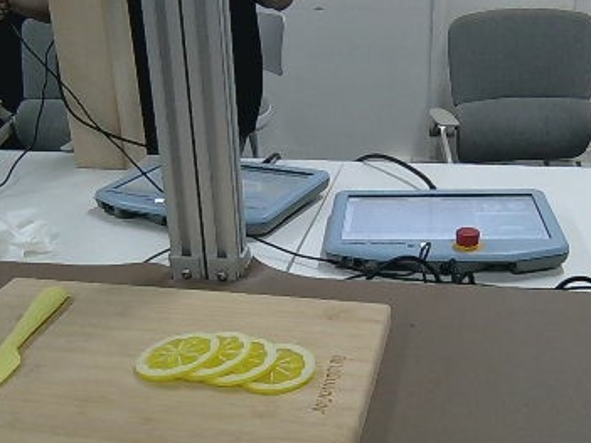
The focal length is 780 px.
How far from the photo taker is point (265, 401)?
1.623 feet

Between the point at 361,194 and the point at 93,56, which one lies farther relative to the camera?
the point at 93,56

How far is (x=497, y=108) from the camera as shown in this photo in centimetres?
224.6

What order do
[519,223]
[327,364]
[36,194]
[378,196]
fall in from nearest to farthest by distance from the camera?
1. [327,364]
2. [519,223]
3. [378,196]
4. [36,194]

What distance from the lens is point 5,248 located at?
38.17 inches

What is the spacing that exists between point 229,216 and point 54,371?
0.649 feet

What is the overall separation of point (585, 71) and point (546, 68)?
11.5 cm

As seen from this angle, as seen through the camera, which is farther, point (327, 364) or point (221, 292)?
point (221, 292)

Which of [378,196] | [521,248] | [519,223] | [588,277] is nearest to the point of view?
[588,277]

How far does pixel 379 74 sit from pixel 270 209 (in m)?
1.540

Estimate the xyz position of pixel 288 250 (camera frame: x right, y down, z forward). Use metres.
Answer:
(-0.009, 0.037, 1.013)

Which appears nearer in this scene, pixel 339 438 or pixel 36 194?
pixel 339 438

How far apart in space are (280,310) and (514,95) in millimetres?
1845

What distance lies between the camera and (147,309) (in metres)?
0.622

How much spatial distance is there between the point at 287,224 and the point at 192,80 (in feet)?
1.588

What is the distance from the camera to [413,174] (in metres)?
1.262

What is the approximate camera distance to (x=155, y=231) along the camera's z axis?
1099mm

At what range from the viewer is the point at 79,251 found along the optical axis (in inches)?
40.98

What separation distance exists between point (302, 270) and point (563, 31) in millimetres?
1601

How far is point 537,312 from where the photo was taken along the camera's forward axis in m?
0.625

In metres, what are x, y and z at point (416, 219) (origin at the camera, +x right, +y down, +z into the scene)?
(0.160, -0.002, 1.026)

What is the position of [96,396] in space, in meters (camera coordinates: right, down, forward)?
(-0.130, 0.115, 0.511)

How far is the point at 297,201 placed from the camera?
3.669 feet
